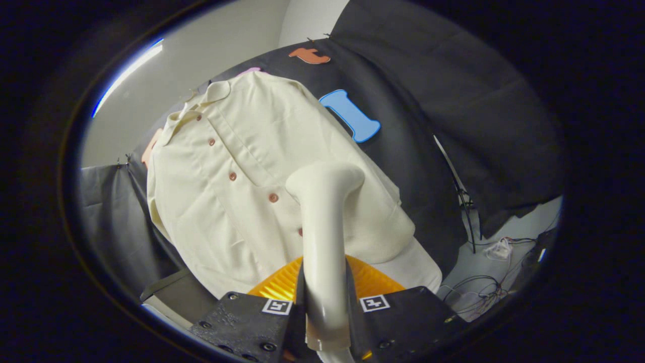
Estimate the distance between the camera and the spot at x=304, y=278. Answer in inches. 4.1
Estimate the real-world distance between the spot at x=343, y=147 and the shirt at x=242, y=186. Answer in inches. 6.6
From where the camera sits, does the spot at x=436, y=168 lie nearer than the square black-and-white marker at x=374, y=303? No
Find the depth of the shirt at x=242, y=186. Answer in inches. 8.9
